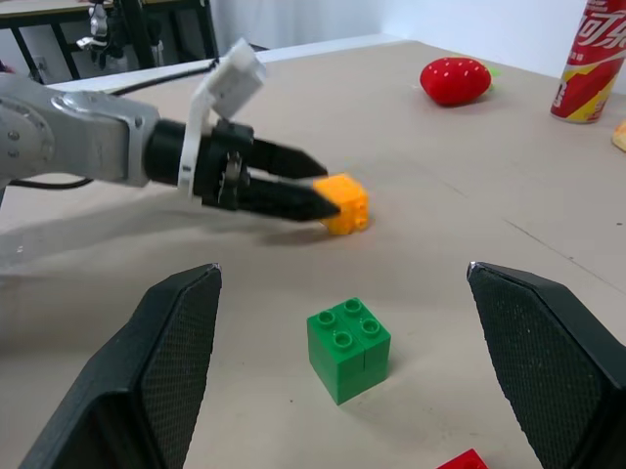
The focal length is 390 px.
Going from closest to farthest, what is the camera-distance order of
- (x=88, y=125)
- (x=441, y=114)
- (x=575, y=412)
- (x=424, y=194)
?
(x=575, y=412), (x=88, y=125), (x=424, y=194), (x=441, y=114)

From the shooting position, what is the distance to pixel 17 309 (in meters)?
0.256

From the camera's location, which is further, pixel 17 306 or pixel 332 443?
pixel 17 306

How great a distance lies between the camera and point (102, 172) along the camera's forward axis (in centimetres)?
25.5

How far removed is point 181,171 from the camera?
25.0 centimetres

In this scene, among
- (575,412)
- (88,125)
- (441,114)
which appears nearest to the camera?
(575,412)

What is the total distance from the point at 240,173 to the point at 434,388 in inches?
6.79

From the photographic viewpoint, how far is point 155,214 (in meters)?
0.335

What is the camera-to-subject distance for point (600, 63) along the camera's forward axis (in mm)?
410

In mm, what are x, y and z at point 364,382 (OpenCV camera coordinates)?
(28, 74, 190)

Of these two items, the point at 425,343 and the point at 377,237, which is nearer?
the point at 425,343

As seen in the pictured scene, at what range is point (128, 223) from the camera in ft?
1.077

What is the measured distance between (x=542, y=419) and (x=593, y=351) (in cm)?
1.9

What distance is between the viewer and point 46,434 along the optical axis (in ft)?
0.173

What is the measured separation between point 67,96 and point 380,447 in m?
0.272

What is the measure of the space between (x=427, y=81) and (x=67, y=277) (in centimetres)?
46.9

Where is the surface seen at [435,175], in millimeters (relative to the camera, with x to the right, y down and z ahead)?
(123, -56, 371)

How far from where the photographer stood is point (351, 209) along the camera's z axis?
287mm

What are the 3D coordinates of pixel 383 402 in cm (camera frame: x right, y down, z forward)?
(3.8, 8.4, 19.2)

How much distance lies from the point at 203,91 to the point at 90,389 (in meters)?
0.227

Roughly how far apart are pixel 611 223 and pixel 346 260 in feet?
0.707

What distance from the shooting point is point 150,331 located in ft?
0.214

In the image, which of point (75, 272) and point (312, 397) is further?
point (75, 272)
